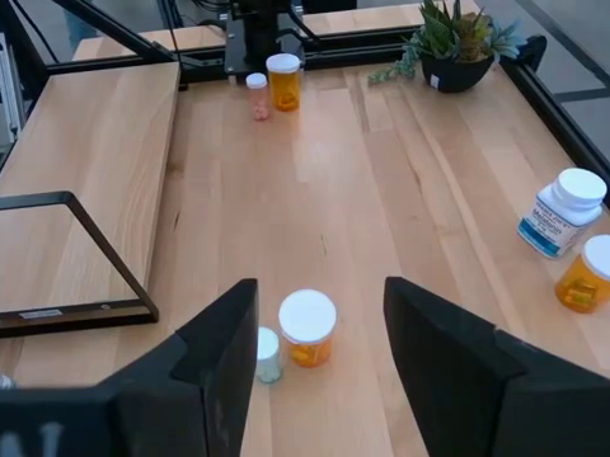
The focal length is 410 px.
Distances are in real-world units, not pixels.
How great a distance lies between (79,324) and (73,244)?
3.15 inches

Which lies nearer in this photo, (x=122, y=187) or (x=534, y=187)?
(x=122, y=187)

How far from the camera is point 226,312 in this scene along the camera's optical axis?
81 mm

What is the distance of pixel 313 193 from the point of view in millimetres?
495

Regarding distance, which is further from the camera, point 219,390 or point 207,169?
point 207,169

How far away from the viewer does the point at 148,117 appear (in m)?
0.53

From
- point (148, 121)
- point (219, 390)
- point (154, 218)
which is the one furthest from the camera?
point (148, 121)

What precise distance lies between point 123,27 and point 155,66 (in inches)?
2.62

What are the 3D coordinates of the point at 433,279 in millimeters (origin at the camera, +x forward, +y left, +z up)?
(416, -128, -51)

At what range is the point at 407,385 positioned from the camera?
0.310 feet

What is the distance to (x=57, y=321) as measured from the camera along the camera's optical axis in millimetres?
390

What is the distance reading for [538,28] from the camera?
8.114 feet

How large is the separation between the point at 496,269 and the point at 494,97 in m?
0.30

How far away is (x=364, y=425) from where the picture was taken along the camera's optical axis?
33.5 centimetres

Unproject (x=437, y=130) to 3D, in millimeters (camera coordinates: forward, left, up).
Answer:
(559, -178, 133)

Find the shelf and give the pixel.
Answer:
[74, 184]

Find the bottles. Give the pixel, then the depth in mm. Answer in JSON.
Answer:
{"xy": [308, 329], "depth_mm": 318}

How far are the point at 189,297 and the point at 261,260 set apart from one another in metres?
0.08

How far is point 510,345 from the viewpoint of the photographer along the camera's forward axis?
0.07 m
